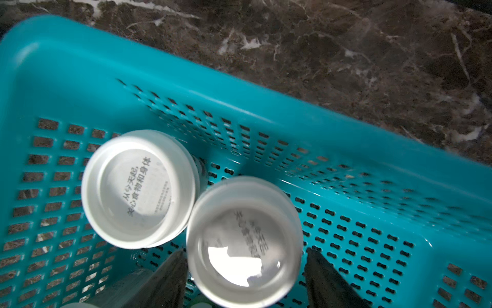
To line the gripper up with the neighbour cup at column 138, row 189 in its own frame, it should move 3 inches left and 1 inch up.
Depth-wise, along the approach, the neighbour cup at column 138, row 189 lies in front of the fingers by 1 inch.
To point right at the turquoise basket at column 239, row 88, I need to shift 0 inches left and 3 inches up.
